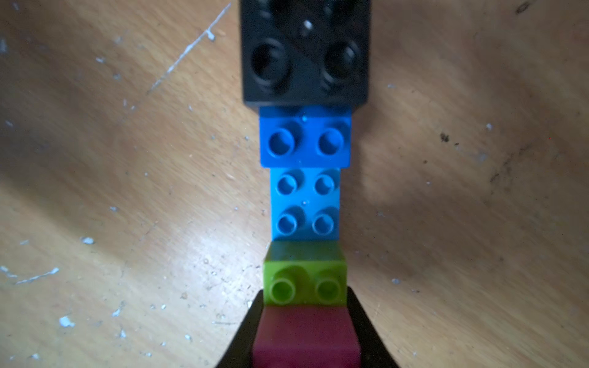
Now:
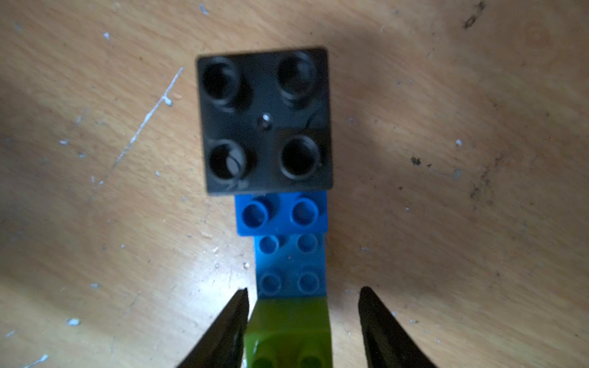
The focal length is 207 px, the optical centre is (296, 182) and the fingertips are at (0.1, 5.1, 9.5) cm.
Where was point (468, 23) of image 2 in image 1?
[521, 9]
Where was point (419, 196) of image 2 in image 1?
[441, 172]
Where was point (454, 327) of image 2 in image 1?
[451, 302]
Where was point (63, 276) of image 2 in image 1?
[83, 194]
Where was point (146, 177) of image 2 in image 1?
[178, 110]
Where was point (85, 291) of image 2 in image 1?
[103, 212]
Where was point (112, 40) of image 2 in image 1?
out of view
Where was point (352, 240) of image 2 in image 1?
[369, 205]
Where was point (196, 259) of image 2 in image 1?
[216, 199]
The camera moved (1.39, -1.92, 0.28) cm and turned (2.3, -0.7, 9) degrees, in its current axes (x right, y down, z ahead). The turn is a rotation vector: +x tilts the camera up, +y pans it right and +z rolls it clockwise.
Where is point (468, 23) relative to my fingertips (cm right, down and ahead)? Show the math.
Same point in image 1: (521, 9)
Lens distortion: small
Corrected for the turn = (521, 9) rotated by (-2.3, 0.7, -9) degrees = (490, -11)
Shift in y = -11 - 23 = -34 px
Pixels from centre = -11 - 182 = -193 px
Depth = (focal length · move down - pixels from centre · move ahead) / shift = (207 · (-1.92) - (-193) · 0.28) / (-34) = (-397.44 - (-54.04)) / (-34) = -343.4 / (-34) = 10.1 cm
Right of the camera ≈ 8.4 cm
Down from the camera ≈ -7.3 cm
Offset = (right, down, depth) - fingertips = (8.4, -7.3, 10.1) - (0.1, 5.1, 9.5) = (8.3, -12.4, 0.6) cm
Between the fingers? no
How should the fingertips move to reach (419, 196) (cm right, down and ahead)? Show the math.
Same point in image 1: (441, 172)
Lens distortion: small
Corrected for the turn = (441, 172) rotated by (-2.3, 0.7, -9) degrees = (442, 157)
Shift in y = 157 - 196 = -39 px
Pixels from centre = 157 - 182 = -25 px
Depth = (focal length · move down - pixels from centre · move ahead) / shift = (207 · (-1.92) - (-25) · 0.28) / (-39) = (-397.44 - (-7)) / (-39) = -390.44 / (-39) = 10.0 cm
Right of the camera = (x - centre x) · depth / focal length = (419 - 296) · 10.0 / 207 = 5.9 cm
Down from the camera = (y - centre y) · depth / focal length = (196 - 182) · 10.0 / 207 = 0.7 cm
Offset = (right, down, depth) - fingertips = (5.9, 0.7, 10.0) - (0.1, 5.1, 9.5) = (5.8, -4.4, 0.5) cm
Between the fingers? no
